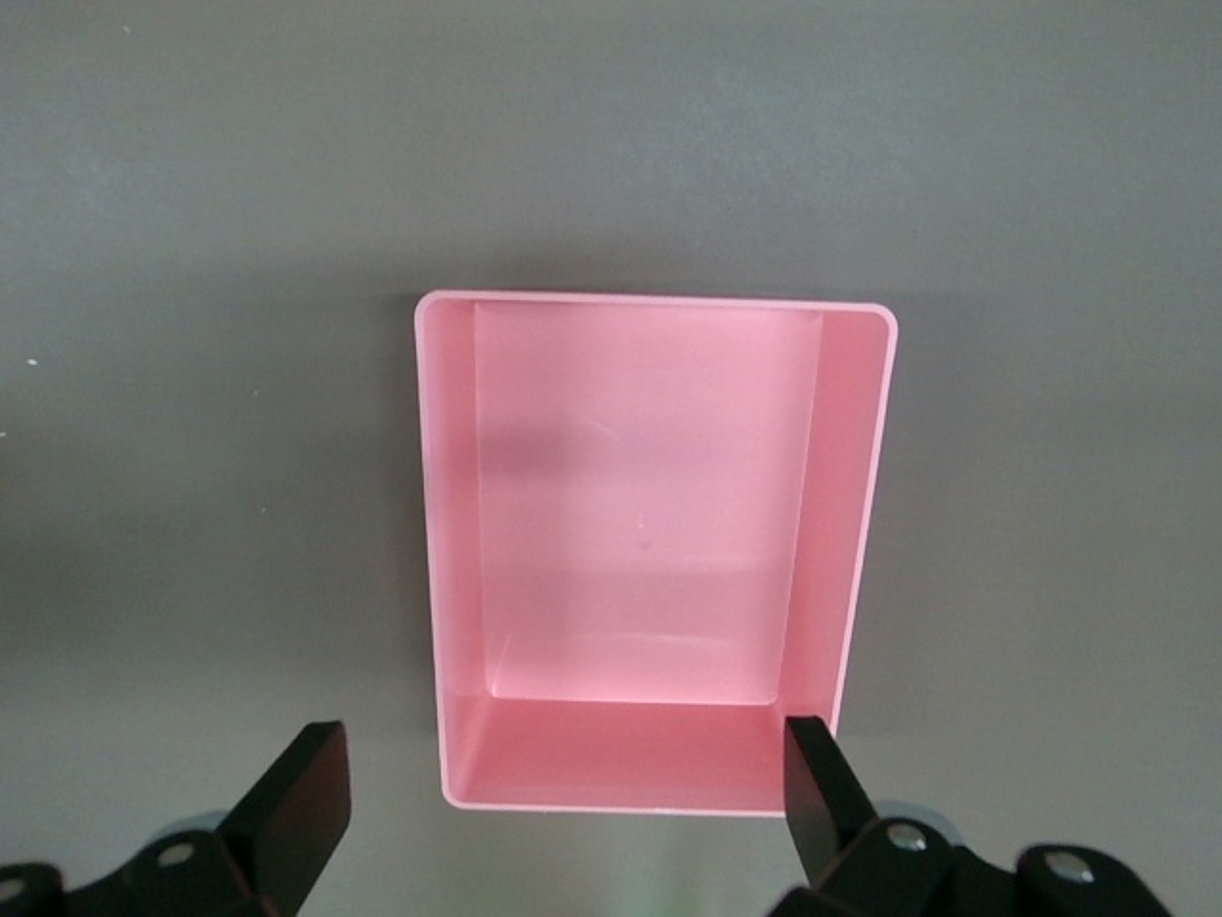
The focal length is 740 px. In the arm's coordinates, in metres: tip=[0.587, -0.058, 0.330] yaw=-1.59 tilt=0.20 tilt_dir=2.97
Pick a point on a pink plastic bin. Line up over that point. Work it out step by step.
Pink plastic bin: pixel (652, 467)
Where the gripper would land: (608, 396)
Offset right in the image ≈ 0.029 m
Offset up in the image ≈ -0.048 m
Image right, in the arm's axes = (cos(yaw), sin(yaw)) = (cos(-1.59), sin(-1.59)) = (-0.019, -1.000)
Image up, in the arm's axes = (-sin(yaw), cos(yaw)) = (1.000, -0.019)
Move = offset right × image right + offset up × image up = 0.029 × (-0.019, -1.000) + (-0.048) × (1.000, -0.019) = (-0.049, -0.028) m
New position = tip + move = (0.587, -0.058) + (-0.049, -0.028) = (0.538, -0.086) m
Distance to move = √((-0.049)² + (-0.028)²) = 0.056 m
Already lined up (within 0.02 m)? 0.056 ≥ 0.02, so no
